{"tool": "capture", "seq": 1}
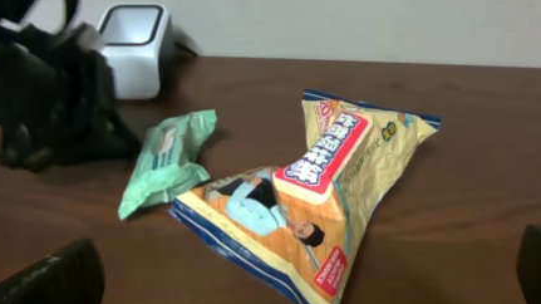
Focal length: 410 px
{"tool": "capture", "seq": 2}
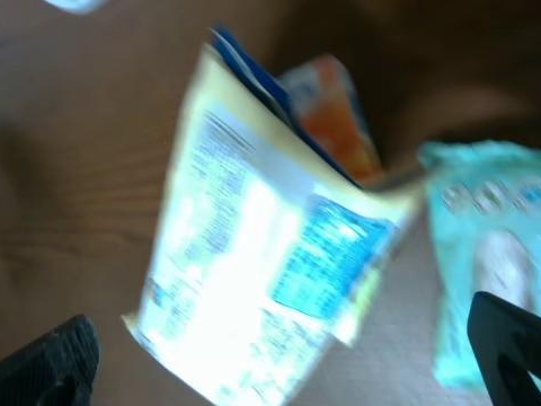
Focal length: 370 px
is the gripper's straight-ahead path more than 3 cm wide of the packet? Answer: Nope
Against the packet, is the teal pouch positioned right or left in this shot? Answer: Right
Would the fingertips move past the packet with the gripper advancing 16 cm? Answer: Yep
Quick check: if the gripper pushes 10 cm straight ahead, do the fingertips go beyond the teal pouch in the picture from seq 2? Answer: Yep
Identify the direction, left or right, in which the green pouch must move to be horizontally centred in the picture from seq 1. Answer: Right
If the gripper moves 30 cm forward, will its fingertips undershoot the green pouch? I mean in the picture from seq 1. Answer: Nope
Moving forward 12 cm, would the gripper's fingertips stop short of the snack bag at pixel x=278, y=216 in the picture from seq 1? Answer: Yep
